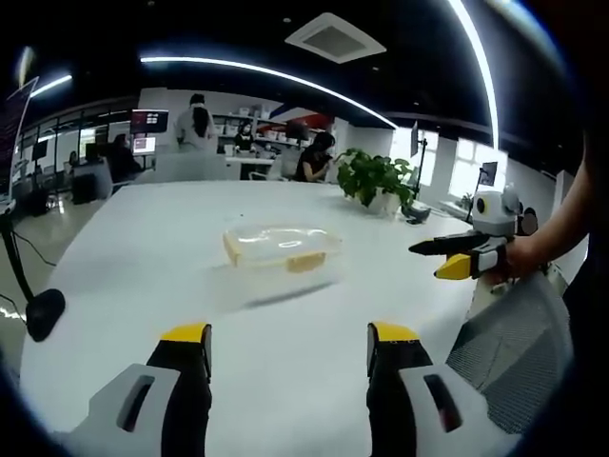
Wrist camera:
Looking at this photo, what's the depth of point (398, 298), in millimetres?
312
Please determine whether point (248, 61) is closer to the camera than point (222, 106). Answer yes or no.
Yes.
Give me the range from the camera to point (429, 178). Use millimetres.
4696
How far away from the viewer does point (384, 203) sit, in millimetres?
815
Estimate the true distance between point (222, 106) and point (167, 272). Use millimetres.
5584
